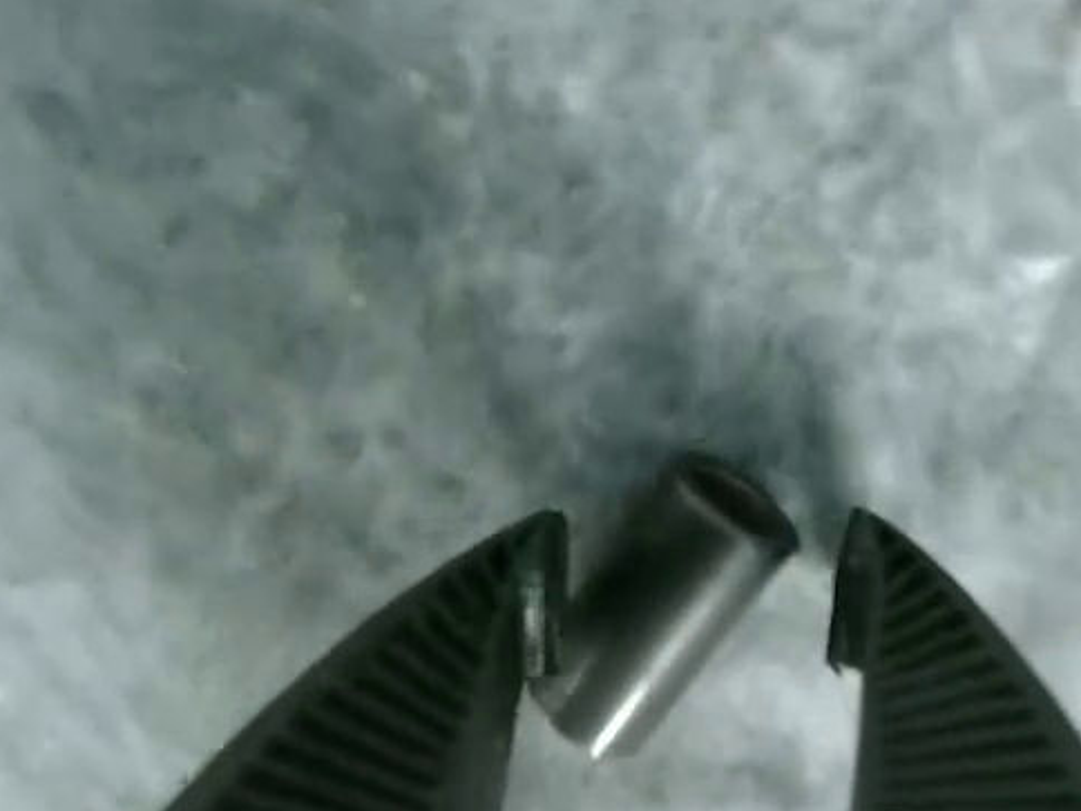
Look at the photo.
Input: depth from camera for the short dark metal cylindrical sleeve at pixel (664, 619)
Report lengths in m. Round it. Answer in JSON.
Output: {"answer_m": 0.12}
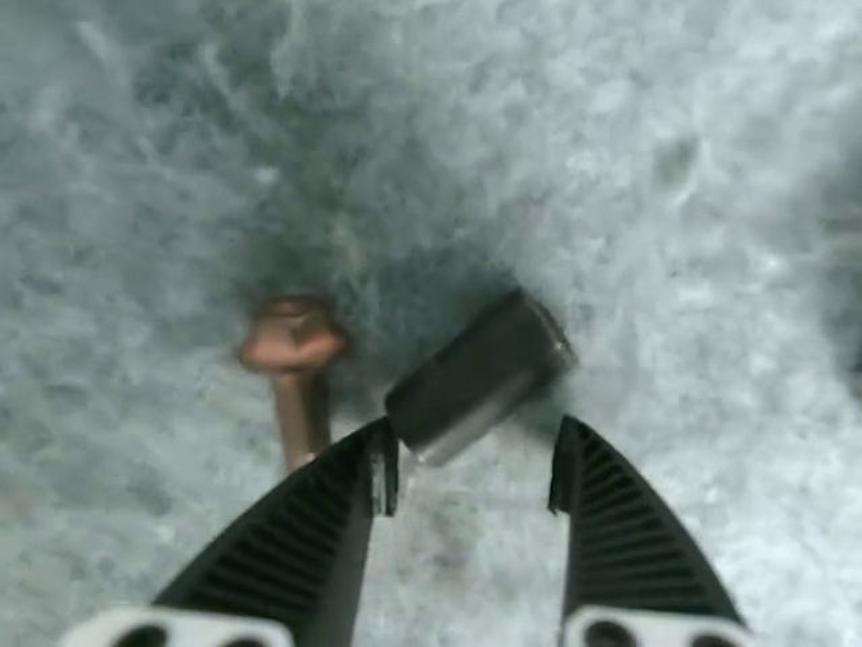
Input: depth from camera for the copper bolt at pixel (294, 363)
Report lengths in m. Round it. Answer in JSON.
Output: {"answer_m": 0.12}
